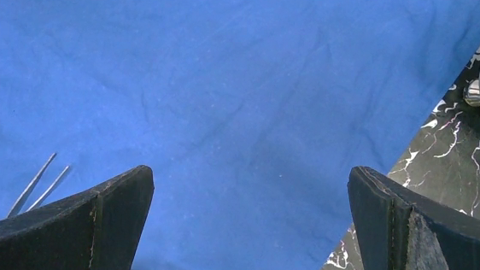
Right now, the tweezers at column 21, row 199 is 29 centimeters from the gripper tips.
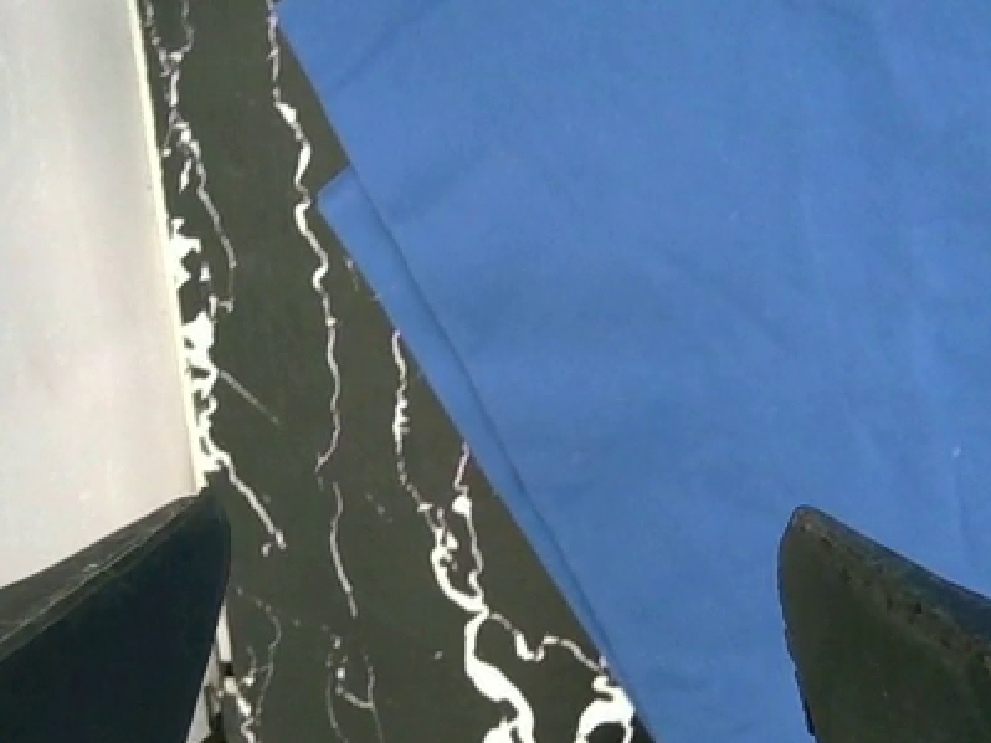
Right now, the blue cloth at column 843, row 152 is 19 centimeters from the gripper tips.
